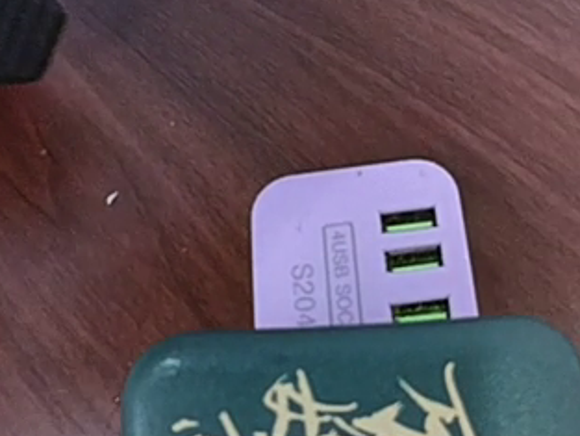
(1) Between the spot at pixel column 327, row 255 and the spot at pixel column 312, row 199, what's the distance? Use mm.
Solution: 14 millimeters
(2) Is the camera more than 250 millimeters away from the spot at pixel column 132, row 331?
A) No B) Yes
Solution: A) No
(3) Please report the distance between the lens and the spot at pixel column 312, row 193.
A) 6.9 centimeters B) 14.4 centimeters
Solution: B) 14.4 centimeters
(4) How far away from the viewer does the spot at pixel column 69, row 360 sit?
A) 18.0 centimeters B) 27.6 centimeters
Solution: A) 18.0 centimeters
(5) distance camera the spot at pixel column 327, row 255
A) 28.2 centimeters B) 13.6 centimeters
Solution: B) 13.6 centimeters
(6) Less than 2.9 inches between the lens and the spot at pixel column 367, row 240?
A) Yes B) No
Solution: B) No
